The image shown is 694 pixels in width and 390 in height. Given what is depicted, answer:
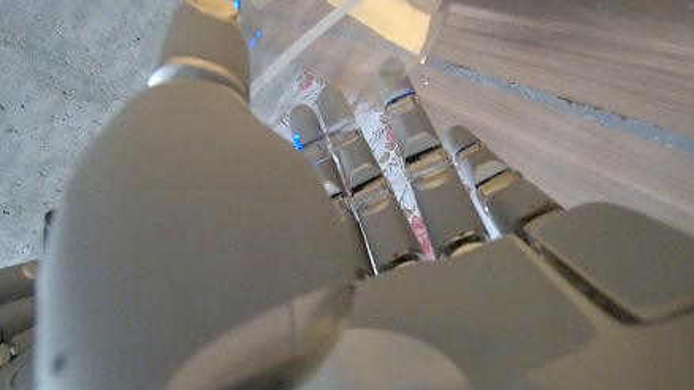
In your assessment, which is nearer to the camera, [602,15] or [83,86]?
[602,15]

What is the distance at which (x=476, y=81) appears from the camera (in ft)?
0.941

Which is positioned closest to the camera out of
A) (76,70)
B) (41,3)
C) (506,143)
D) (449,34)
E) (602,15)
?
(602,15)

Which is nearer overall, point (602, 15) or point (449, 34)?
point (602, 15)

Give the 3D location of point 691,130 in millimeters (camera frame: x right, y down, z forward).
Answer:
(172, -30, 182)

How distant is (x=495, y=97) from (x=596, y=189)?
0.138 metres

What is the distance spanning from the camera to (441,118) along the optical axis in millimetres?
442

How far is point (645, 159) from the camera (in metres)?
0.234

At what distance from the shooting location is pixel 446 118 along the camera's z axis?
1.411 ft

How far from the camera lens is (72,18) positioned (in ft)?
1.981

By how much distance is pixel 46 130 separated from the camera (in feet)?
2.157

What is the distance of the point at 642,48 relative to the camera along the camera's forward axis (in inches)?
6.07

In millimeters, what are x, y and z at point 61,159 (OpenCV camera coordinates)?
(-582, -67, 693)

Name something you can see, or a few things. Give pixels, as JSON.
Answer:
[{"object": "clear dispenser bottle", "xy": [343, 3]}]

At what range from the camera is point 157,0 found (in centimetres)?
67.1

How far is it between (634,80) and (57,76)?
32.68 inches

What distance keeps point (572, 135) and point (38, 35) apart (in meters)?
0.805

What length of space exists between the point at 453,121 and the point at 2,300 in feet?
1.363
